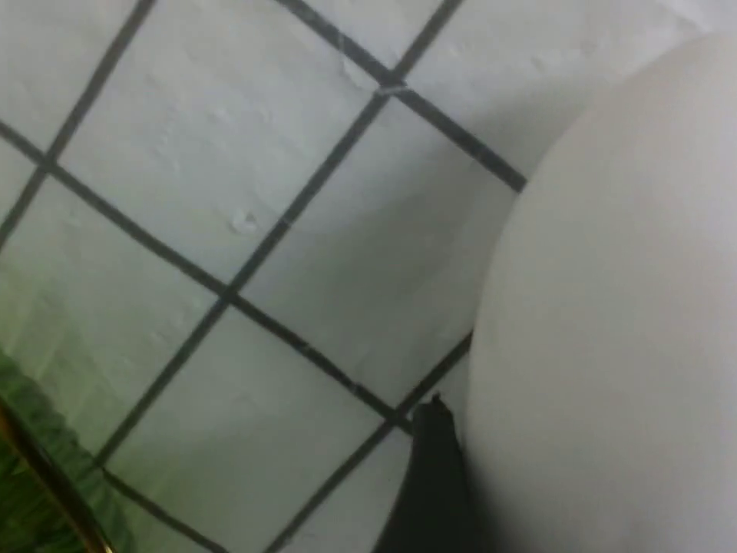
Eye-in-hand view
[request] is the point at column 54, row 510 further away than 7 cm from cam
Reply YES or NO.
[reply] YES
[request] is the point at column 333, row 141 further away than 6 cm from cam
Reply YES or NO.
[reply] YES
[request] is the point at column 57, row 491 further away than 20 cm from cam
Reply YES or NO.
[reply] NO
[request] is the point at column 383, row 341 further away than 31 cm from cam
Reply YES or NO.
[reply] NO
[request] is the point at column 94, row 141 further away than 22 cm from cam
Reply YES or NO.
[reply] NO
